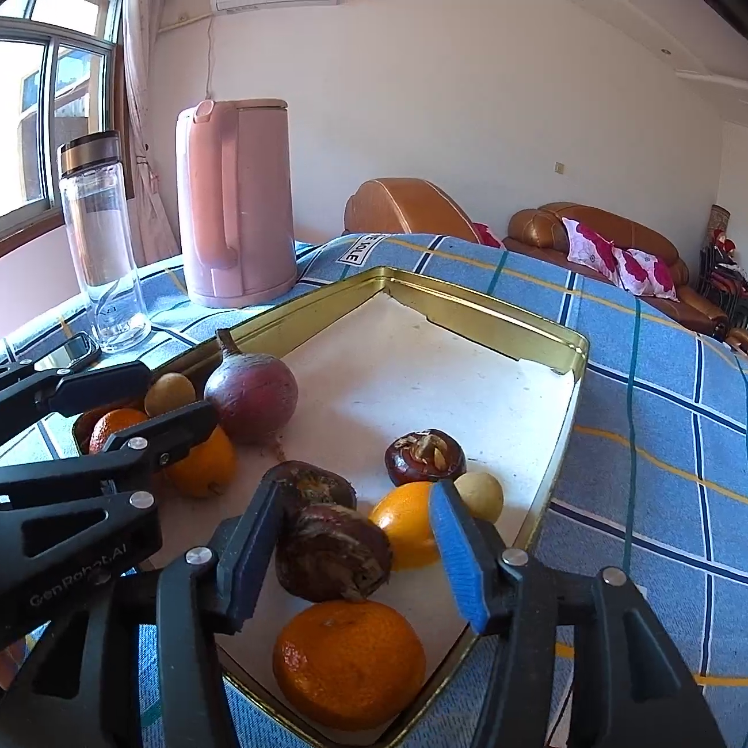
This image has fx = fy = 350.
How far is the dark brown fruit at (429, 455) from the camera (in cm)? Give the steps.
True size ≈ 3.9 cm
Opposite edges: (385, 461), (463, 451)
Size in the image = √((463 - 385)² + (461 - 451)²) = 79 px
Depth = focal length · true size / size in the image = 350 · 3.9 / 79 = 17.3 cm
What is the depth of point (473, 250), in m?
0.348
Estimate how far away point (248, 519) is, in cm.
8.9
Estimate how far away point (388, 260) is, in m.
0.360
